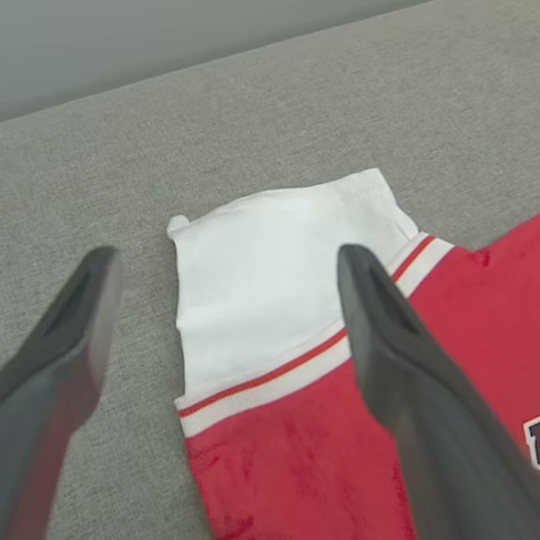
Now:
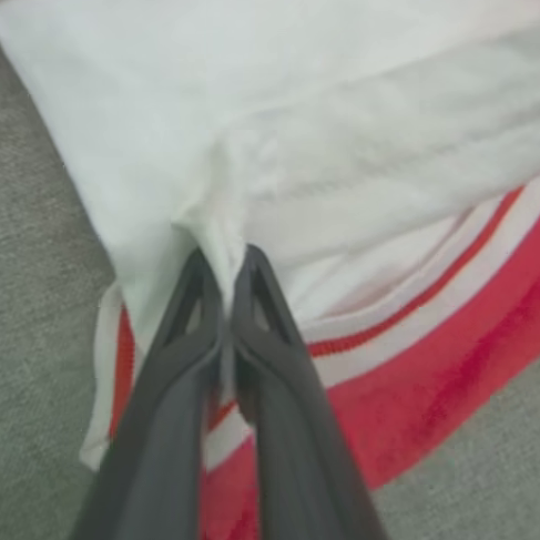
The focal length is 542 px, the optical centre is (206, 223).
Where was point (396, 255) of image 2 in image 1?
out of view
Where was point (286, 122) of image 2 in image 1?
out of view
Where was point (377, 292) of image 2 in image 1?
out of view
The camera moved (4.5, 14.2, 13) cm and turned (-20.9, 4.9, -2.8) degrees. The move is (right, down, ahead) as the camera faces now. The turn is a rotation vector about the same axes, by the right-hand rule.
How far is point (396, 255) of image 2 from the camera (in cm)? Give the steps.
Match in image 1: out of view, so can't triangulate
Depth ≈ 11.4 cm
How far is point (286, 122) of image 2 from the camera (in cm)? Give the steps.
Match in image 1: out of view, so can't triangulate
Depth ≈ 10.7 cm
